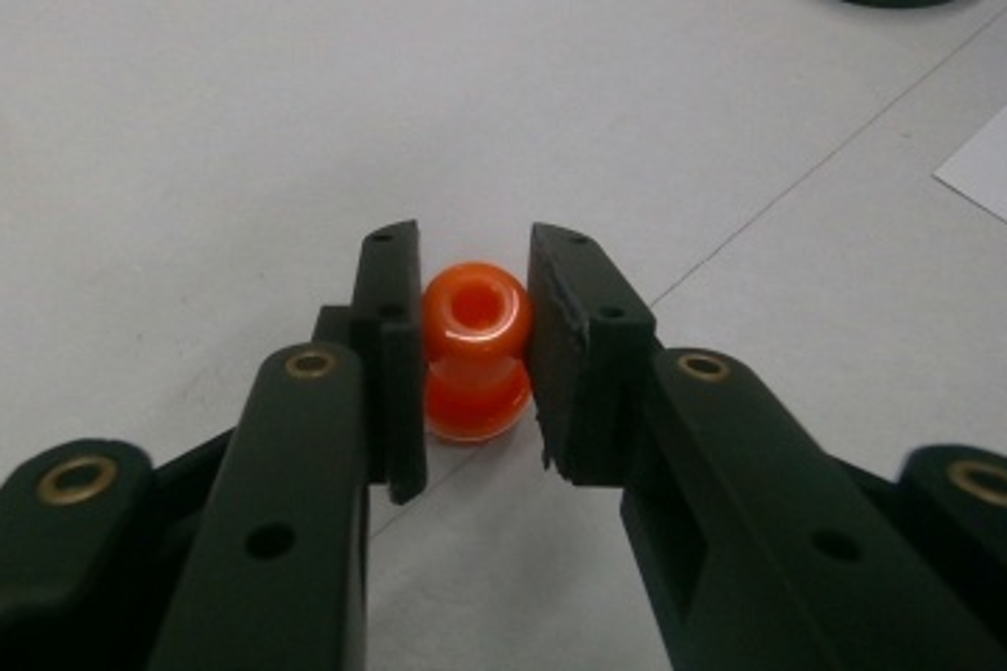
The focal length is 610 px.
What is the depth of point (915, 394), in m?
0.12
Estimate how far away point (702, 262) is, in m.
0.14
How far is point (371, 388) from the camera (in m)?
0.08
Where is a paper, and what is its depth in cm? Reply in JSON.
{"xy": [983, 172], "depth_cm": 14.3}
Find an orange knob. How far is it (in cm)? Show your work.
Pixel: (475, 299)
Opposite edges: (478, 265), (478, 442)
Apparent span = 442 - 265 = 177 px
True span ≈ 3.2 cm
Depth = focal length · true span / apparent span = 610 · 3.2 / 177 = 11.0 cm
